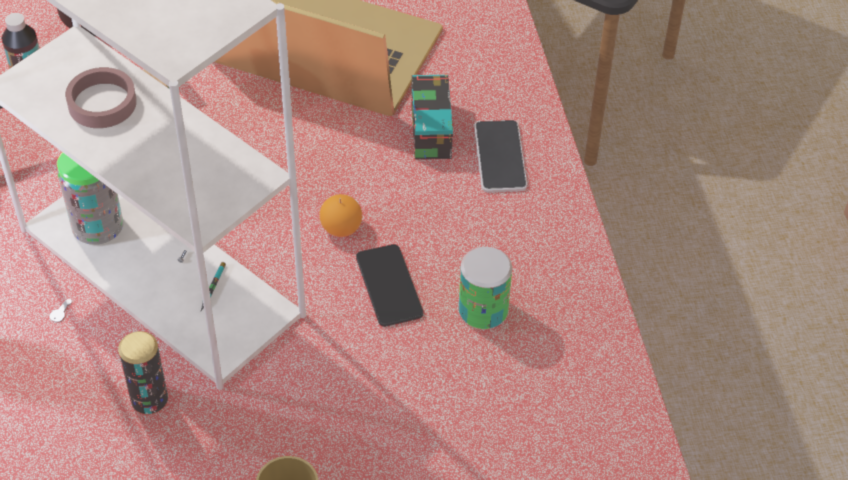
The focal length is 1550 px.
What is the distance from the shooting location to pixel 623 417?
2.19m

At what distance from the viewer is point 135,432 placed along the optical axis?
216.6cm

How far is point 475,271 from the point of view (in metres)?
2.21

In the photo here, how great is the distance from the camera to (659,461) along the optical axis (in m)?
2.15

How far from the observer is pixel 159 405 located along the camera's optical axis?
7.133 feet

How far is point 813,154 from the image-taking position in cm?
333.5

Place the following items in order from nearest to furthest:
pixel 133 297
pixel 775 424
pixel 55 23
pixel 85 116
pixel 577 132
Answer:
pixel 85 116
pixel 133 297
pixel 55 23
pixel 775 424
pixel 577 132

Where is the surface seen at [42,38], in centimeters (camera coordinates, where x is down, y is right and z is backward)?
(-34.4, -65.2, -265.5)

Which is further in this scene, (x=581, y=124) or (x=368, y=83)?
(x=581, y=124)

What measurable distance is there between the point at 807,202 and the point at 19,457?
1796mm

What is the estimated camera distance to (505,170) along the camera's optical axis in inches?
97.34

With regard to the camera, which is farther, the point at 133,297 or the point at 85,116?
the point at 133,297

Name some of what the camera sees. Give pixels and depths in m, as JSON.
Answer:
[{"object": "box", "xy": [431, 117], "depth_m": 2.461}]

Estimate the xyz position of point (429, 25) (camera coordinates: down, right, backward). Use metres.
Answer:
(-0.369, 0.009, -2.674)

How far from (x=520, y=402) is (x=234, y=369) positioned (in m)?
0.41

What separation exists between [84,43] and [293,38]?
1.247ft

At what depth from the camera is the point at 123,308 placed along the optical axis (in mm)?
2296

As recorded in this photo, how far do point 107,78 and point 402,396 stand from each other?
60.7 cm
